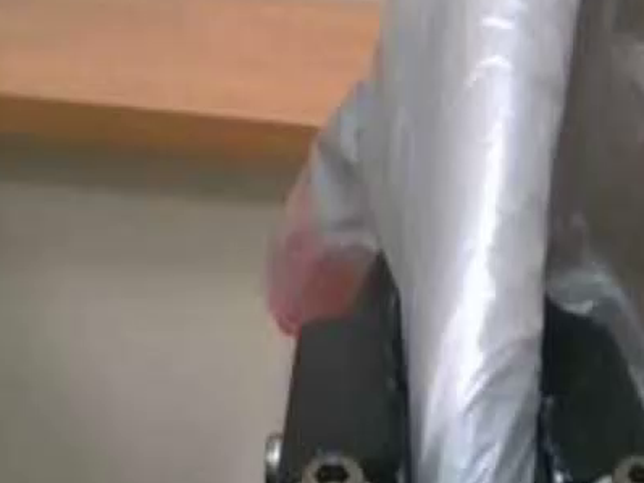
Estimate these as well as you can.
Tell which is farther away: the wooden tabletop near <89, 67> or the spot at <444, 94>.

the wooden tabletop near <89, 67>

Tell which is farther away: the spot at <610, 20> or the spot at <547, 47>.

the spot at <610, 20>

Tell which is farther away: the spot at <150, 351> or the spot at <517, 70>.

the spot at <150, 351>

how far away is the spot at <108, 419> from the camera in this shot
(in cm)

approx. 36.4 centimeters

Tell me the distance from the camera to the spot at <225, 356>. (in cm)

approx. 35.7 centimeters

